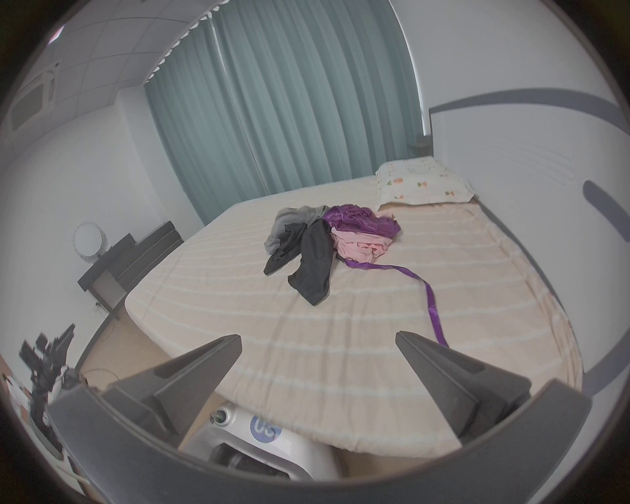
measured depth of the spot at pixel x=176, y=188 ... 216.6 cm
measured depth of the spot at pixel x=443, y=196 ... 59.8 cm
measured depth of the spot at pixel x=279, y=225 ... 66.5 cm
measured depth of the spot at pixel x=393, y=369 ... 24.8 cm
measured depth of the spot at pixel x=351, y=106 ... 117.5 cm
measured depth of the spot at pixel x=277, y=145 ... 156.3 cm
